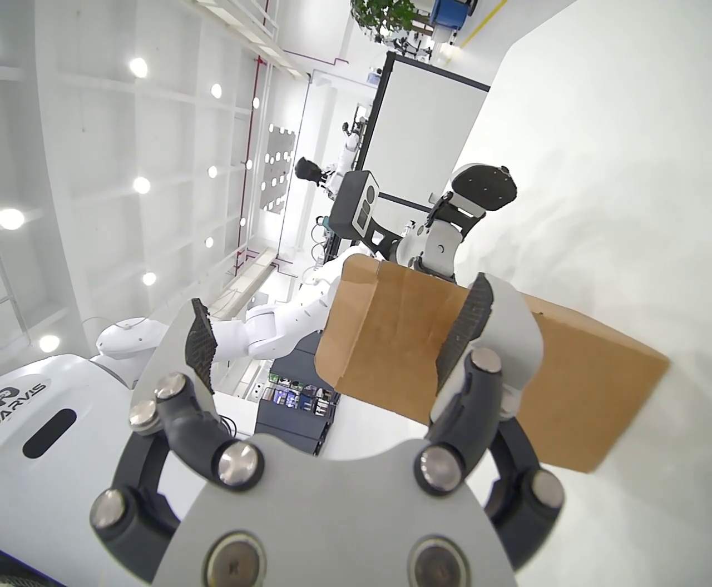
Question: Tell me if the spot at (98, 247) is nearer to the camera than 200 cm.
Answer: no

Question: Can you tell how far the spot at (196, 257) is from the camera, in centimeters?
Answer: 634.3 cm

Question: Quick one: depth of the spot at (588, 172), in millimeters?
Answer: 216 mm

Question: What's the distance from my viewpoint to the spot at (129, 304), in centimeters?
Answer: 509.6 cm

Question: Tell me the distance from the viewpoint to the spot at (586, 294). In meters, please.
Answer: 0.187 m

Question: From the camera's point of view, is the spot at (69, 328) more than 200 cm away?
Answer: yes

